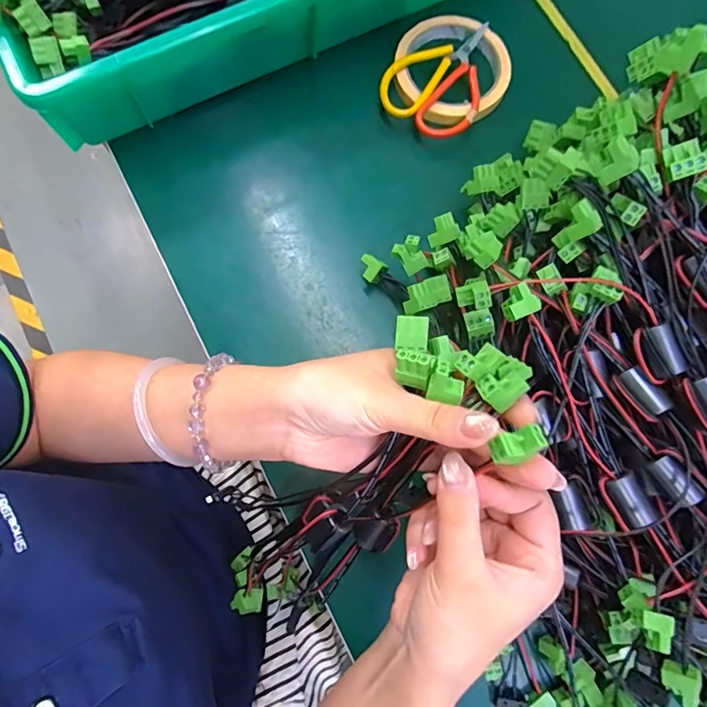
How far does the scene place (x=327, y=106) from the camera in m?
0.405

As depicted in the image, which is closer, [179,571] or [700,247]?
[700,247]

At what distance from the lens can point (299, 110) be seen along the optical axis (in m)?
0.400

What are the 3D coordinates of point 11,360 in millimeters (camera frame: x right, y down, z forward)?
(-202, 4, 270)

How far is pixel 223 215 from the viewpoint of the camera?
1.246ft

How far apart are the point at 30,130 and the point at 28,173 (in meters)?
0.122

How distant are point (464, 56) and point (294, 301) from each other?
24.9 cm

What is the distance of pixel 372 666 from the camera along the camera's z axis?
243mm

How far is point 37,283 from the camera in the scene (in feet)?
4.159

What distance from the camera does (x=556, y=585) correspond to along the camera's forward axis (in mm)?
216

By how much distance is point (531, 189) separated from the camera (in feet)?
0.957

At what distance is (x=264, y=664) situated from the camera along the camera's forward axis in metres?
0.437

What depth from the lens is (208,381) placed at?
0.248 metres

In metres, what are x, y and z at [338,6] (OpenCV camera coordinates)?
(-0.013, -0.265, 0.372)

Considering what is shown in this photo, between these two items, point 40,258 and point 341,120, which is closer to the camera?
point 341,120

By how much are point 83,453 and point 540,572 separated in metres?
0.269

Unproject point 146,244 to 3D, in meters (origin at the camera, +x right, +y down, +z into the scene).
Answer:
(-0.568, -0.296, 1.277)

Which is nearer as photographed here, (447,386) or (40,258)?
(447,386)

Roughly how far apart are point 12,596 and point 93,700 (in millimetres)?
57

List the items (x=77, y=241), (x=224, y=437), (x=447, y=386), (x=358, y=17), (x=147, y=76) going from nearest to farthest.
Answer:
1. (x=447, y=386)
2. (x=224, y=437)
3. (x=147, y=76)
4. (x=358, y=17)
5. (x=77, y=241)

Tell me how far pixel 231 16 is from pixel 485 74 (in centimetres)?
21.6

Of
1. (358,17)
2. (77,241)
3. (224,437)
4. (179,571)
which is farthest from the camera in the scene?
(77,241)

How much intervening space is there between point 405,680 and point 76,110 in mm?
414
